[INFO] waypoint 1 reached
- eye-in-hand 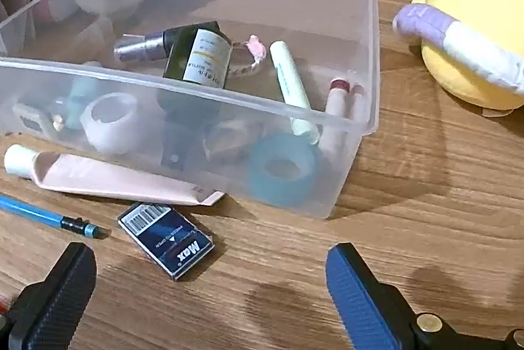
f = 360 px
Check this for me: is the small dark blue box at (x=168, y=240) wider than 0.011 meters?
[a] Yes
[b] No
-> a
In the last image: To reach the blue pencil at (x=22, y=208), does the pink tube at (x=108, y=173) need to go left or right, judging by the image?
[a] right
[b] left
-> b
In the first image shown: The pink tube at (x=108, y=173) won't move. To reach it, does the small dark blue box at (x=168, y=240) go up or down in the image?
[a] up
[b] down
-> a
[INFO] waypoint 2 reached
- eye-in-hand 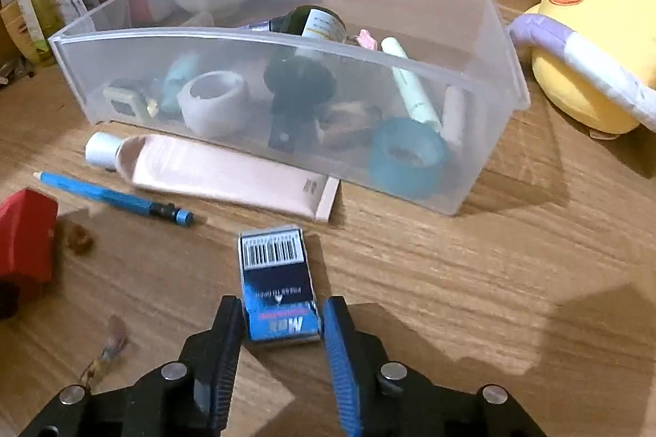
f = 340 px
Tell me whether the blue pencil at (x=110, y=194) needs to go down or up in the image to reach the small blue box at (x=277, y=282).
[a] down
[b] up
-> a
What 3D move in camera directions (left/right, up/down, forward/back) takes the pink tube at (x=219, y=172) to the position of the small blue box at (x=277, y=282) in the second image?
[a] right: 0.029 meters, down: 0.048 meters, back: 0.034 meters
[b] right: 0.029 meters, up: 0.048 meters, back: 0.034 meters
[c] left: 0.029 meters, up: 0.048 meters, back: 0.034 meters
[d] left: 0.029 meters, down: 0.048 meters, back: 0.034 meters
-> a
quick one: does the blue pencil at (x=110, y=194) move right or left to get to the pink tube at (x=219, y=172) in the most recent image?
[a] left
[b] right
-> b
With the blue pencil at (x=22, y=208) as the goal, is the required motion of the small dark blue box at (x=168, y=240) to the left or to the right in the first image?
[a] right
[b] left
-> b
